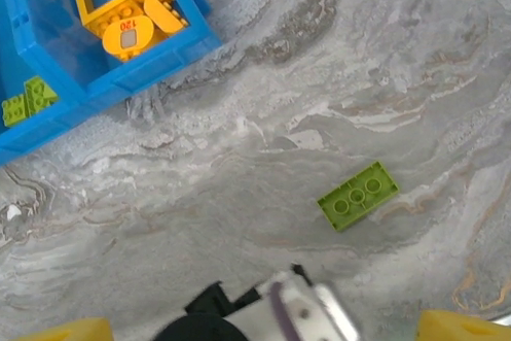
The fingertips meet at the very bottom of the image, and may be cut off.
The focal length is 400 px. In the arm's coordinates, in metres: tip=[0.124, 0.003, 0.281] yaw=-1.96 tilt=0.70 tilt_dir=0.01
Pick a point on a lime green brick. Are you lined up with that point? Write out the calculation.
Lime green brick: at (371, 188)
Spot straight below the gripper: (362, 277)
Offset right in the picture ≈ 0.015 m
Offset up in the picture ≈ 0.074 m
Picture right, in the arm's axes = (cos(yaw), sin(yaw)) = (cos(-1.96), sin(-1.96)) = (-0.379, -0.925)
Picture up, in the arm's axes = (-sin(yaw), cos(yaw)) = (0.925, -0.379)
Move = offset right × picture right + offset up × picture up = 0.015 × (-0.379, -0.925) + 0.074 × (0.925, -0.379) = (0.063, -0.042) m
Target = tip + move = (0.124, 0.003) + (0.063, -0.042) = (0.187, -0.039) m
Distance to move = √(0.063² + (-0.042)²) = 0.076 m
Lined up (within 0.02 m)? 0.076 ≥ 0.02, so no
